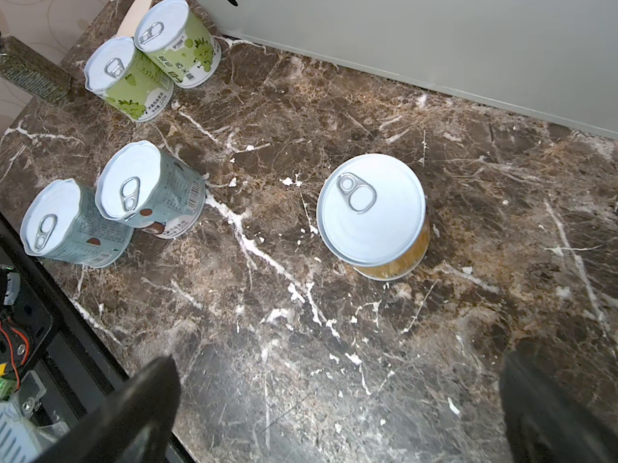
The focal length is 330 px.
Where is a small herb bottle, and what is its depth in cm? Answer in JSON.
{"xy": [12, 59], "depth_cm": 43.8}
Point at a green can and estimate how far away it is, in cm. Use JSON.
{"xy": [127, 79], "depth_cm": 37.4}
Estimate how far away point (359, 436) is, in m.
0.231
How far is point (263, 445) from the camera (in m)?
0.248
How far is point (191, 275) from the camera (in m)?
0.320
